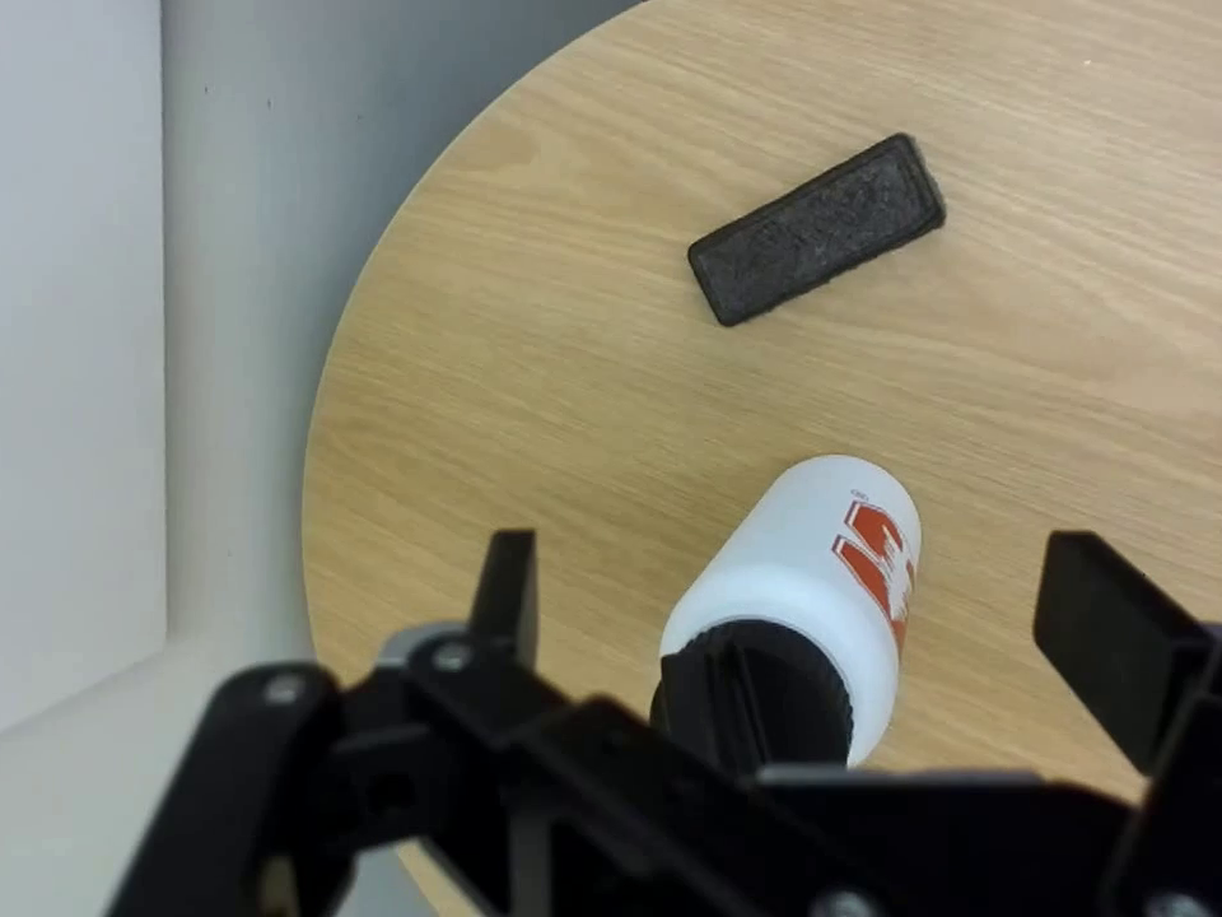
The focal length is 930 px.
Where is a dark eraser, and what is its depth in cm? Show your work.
Position in the image: (864, 208)
Edge pixels: (700, 286), (929, 174)
Apparent size = √((929 − 700)² + (286 − 174)²) = 255 px
Actual size ≈ 12.3 cm
Distance = focal length × actual size ÷ apparent size = 930 × 12.3 ÷ 255 = 44.9 cm
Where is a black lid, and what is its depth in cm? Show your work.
Position in the image: (751, 702)
Edge pixels: (653, 697), (848, 697)
Apparent size = 848 − 653 = 195 px
Actual size ≈ 6.7 cm
Distance = focal length × actual size ÷ apparent size = 930 × 6.7 ÷ 195 = 32.0 cm
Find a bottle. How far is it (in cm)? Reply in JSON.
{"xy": [780, 647], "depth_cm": 31.3}
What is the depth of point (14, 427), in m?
0.455
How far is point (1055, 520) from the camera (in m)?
0.486
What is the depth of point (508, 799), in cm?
9.7
